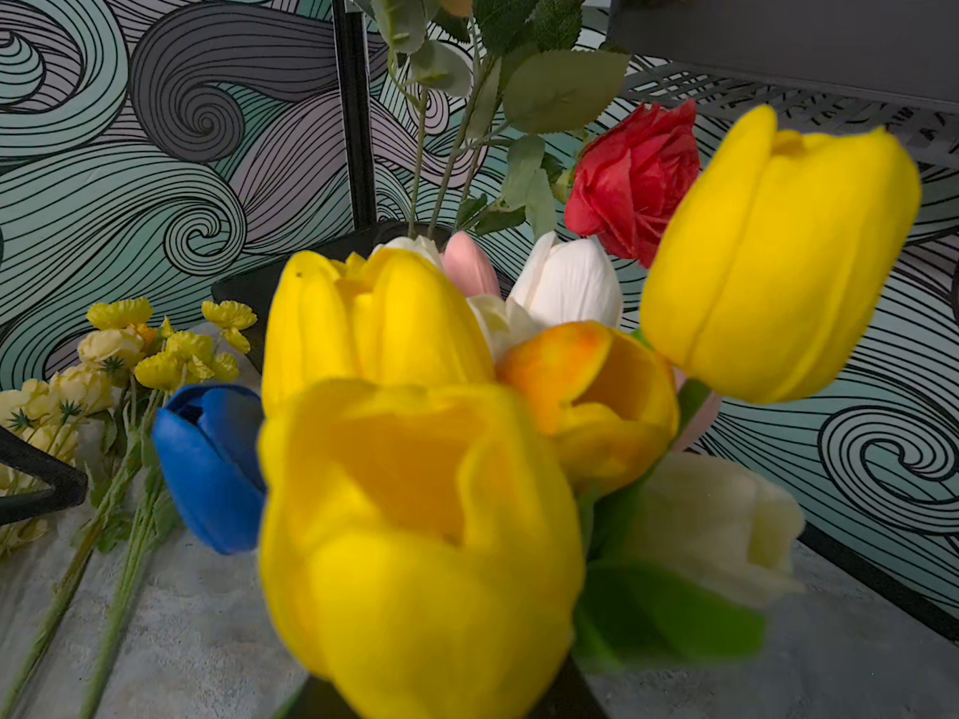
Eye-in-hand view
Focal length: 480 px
By how much should the gripper move forward to bring its tips level with the yellow tulip near column 791, row 224?
I'd say 0.007 metres.
Where does the white tulip near column 567, row 287 sit laterally compared with the fingertips?
0.037 metres to the right to line up with the white tulip near column 567, row 287.
how far forward must the claw go to be level with the white tulip near column 567, row 287
0.061 metres more.
Horizontal and vertical move so the jaws point at the yellow tulip near column 791, row 224?
Translate 0.053 metres to the right and 0.064 metres up.
